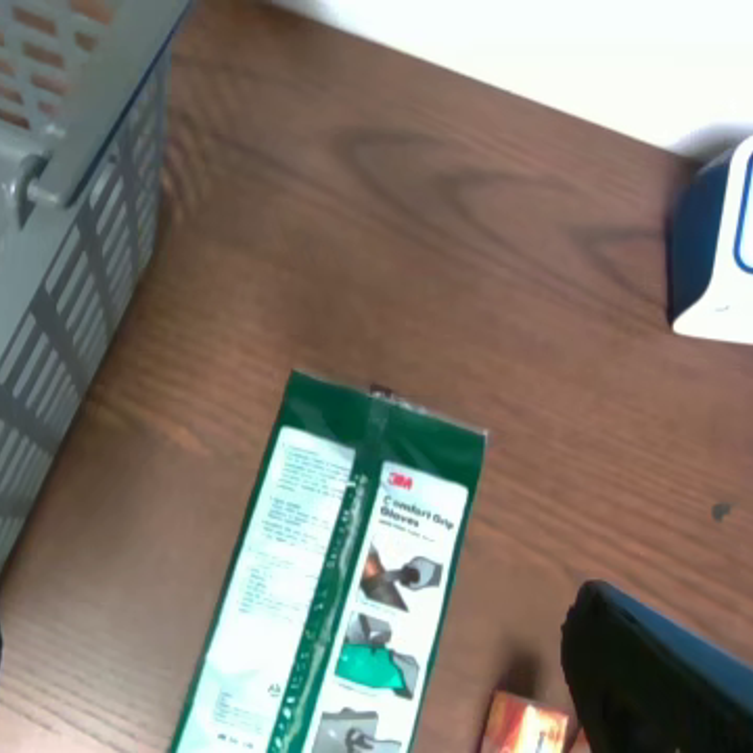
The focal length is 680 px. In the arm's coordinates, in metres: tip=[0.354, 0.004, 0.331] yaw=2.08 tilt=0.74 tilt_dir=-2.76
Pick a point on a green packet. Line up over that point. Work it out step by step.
Green packet: pixel (316, 662)
Going straight down, the gripper lands at: (209, 583)
Error right in the picture ≈ 0.064 m
Error up in the picture ≈ -0.045 m
Picture right, in the arm's axes = (cos(yaw), sin(yaw)) = (cos(2.08), sin(2.08)) = (-0.487, 0.873)
Picture up, in the arm's axes = (-sin(yaw), cos(yaw)) = (-0.873, -0.487)
Move = error right × picture right + error up × picture up = 0.064 × (-0.487, 0.873) + (-0.045) × (-0.873, -0.487) = (0.008, 0.078) m
Target = tip + move = (0.354, 0.004) + (0.008, 0.078) = (0.362, 0.082) m
Length of the move = √(0.008² + 0.078²) = 0.078 m
Lined up to begin with (within 0.02 m)? 0.078 ≥ 0.02, so no
